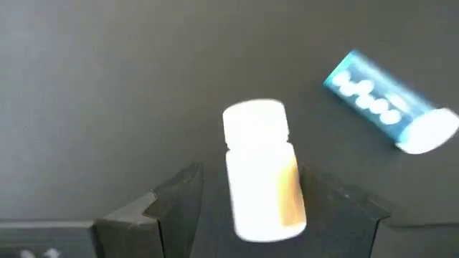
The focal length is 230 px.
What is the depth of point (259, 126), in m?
0.108
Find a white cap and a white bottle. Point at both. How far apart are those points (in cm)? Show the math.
White cap: at (255, 124), depth ≈ 10.9 cm
White bottle: at (262, 168), depth ≈ 10.3 cm
Offset across the image ≈ 2.0 cm
Depth offset = 10.9 − 10.3 = 0.6 cm
Total distance = √(offset across the image² + depth offset²) = √(2.0² + 0.6²) = 2.1 cm
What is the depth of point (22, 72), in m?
0.142
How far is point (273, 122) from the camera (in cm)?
11.0
